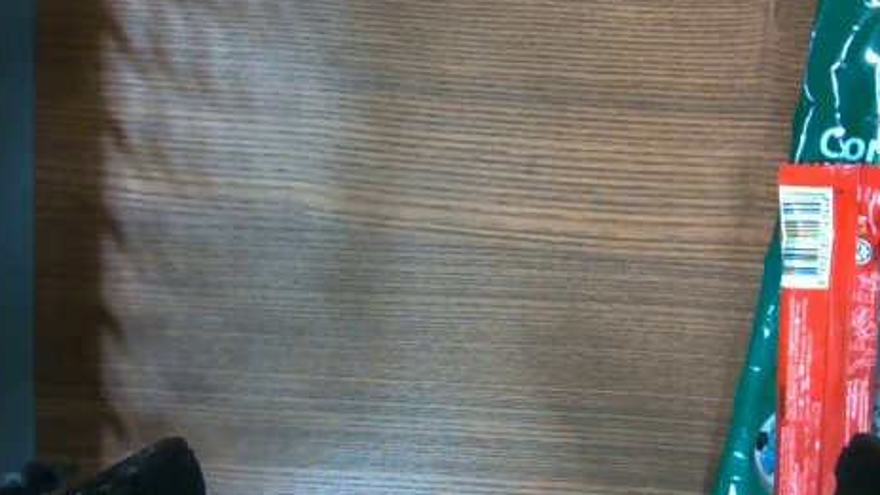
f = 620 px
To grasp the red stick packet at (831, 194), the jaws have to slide right.
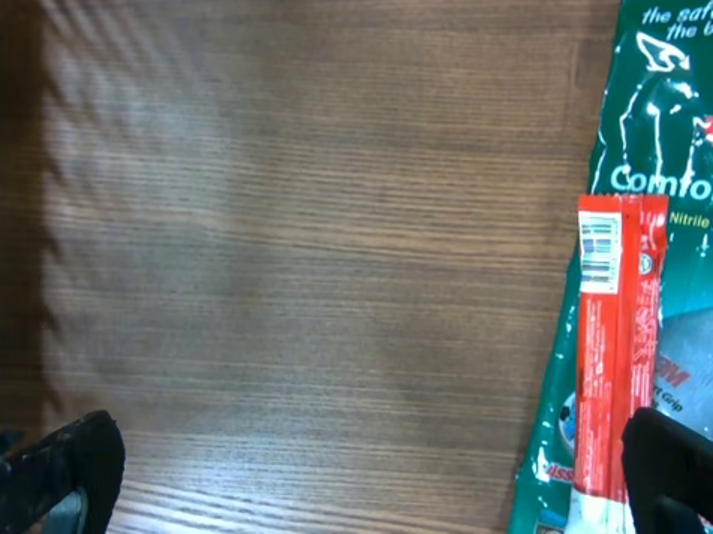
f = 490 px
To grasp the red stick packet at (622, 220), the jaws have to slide right.
